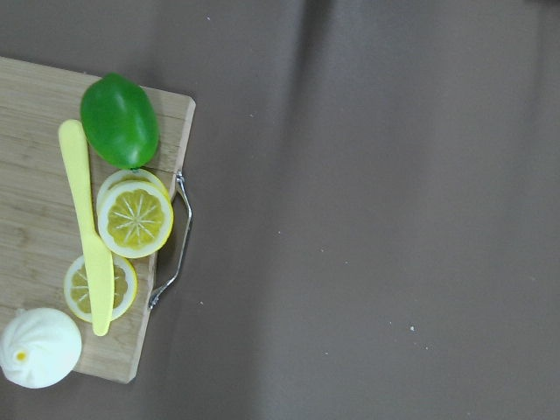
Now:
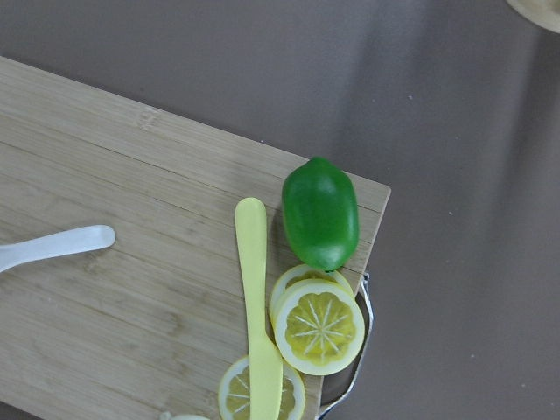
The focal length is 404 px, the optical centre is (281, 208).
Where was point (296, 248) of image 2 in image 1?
[100, 152]
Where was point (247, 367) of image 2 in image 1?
[84, 262]
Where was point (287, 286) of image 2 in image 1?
[108, 190]
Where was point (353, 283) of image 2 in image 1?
[166, 181]
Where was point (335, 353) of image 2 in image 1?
[150, 238]
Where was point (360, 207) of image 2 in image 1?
[165, 117]
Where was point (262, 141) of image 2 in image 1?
[84, 72]
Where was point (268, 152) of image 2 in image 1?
[84, 79]
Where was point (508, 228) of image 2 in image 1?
[300, 122]
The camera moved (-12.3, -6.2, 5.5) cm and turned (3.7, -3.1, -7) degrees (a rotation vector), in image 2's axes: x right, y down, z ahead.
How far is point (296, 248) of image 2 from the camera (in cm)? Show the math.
Same point in image 1: (100, 152)
Lens distortion: small
Corrected for the turn = (100, 152) rotated by (-3.7, 3.1, 7) degrees = (133, 160)
Parallax in x = 133 − 296 = -163 px
Pixels from centre = 133 − 281 = -148 px
Depth = (focal length × move right − pixels from centre × move ahead) / parallax = (404 × (-12.3) − (-148) × 5.5) / (-163) = (-4969.2 − (-814)) / (-163) = -4155.2 / (-163) = 25.5 cm
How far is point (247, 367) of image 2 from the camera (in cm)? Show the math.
Same point in image 1: (84, 262)
Lens distortion: small
Corrected for the turn = (84, 262) rotated by (-3.7, 3.1, 7) degrees = (102, 264)
Parallax in x = 102 − 247 = -145 px
Pixels from centre = 102 − 281 = -179 px
Depth = (focal length × move right − pixels from centre × move ahead) / parallax = (404 × (-12.3) − (-179) × 5.5) / (-145) = (-4969.2 − (-984.5)) / (-145) = -3984.7 / (-145) = 27.5 cm
